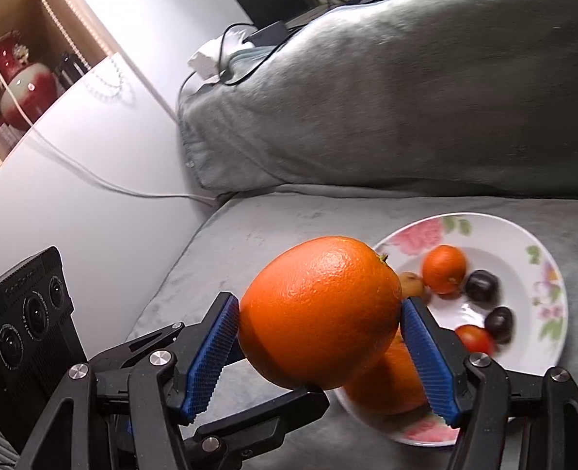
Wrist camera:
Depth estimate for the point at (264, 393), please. 25.1 cm
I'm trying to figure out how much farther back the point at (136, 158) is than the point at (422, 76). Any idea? 30.0 cm
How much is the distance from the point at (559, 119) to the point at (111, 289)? 66.0 cm
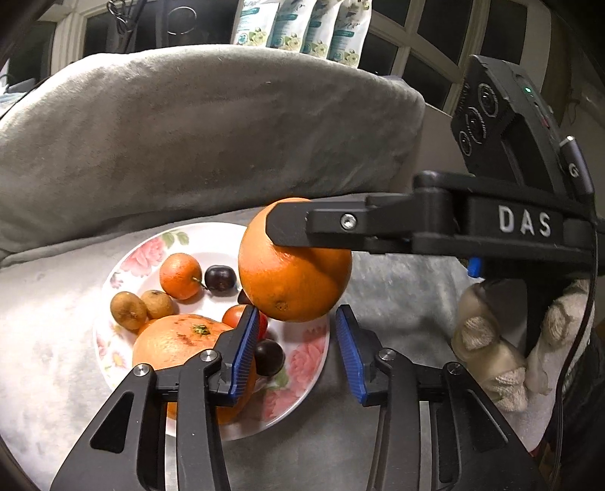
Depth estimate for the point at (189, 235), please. 19.7 cm
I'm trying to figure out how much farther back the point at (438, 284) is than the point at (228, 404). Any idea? 18.3 cm
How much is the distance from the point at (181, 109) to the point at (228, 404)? 22.4 cm
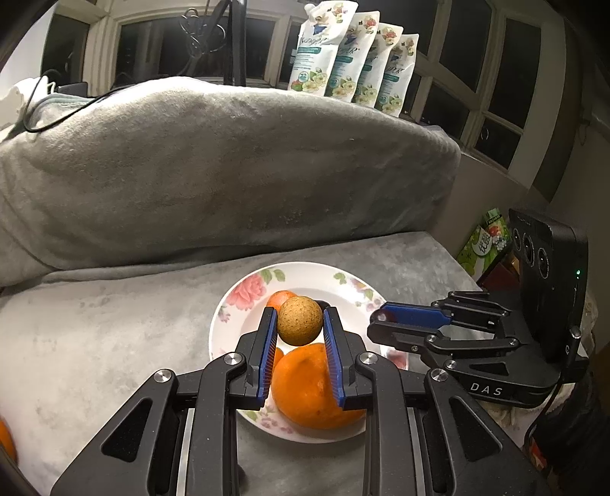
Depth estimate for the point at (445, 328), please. 25.1 cm
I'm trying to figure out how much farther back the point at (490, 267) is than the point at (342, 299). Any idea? 32.3 cm
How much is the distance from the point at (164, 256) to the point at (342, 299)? 20.9 cm
